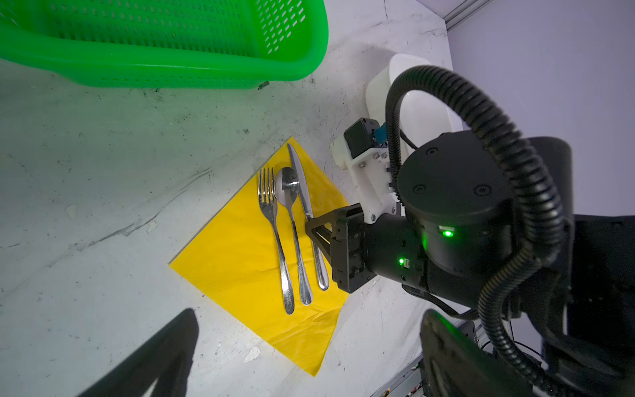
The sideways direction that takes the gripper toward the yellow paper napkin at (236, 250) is left.
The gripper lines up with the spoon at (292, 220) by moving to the left.
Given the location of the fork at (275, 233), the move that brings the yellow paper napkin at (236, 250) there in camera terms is 3.8 centimetres right, 1.4 centimetres up and 2.4 centimetres forward.
